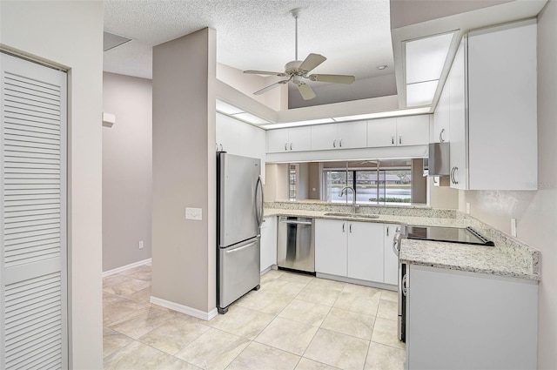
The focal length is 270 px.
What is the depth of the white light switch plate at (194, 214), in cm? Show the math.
Endpoints: (185, 213), (202, 213)
Actual size ≈ 17.9 cm
Apparent size = 202 − 185 = 17 px
Depth = focal length × actual size / apparent size = 270 × 17.9 / 17 = 284.3 cm
